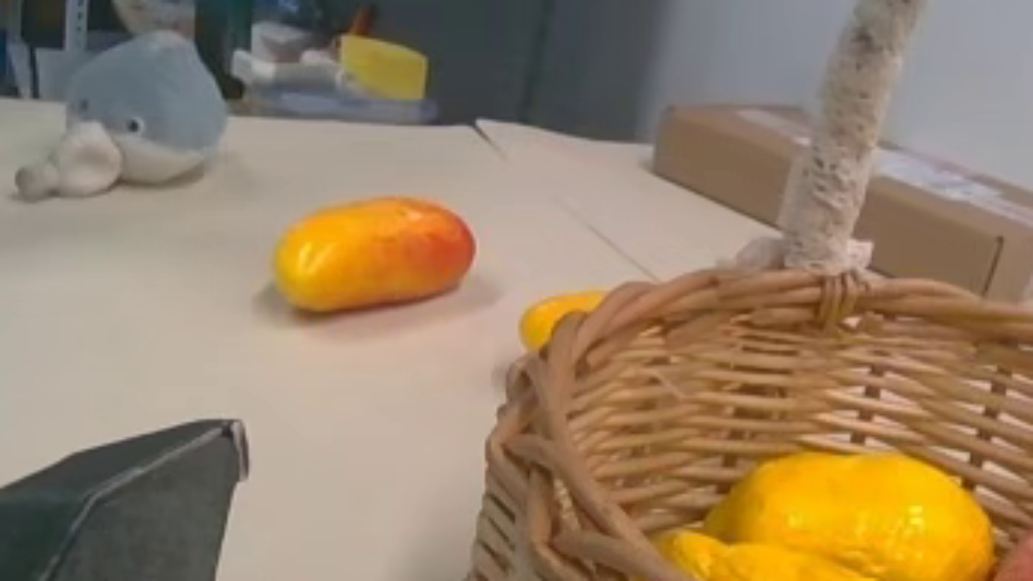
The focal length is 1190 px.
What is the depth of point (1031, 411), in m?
0.321
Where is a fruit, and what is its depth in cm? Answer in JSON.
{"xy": [890, 519], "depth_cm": 30.5}
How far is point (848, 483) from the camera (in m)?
0.314
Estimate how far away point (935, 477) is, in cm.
31.5
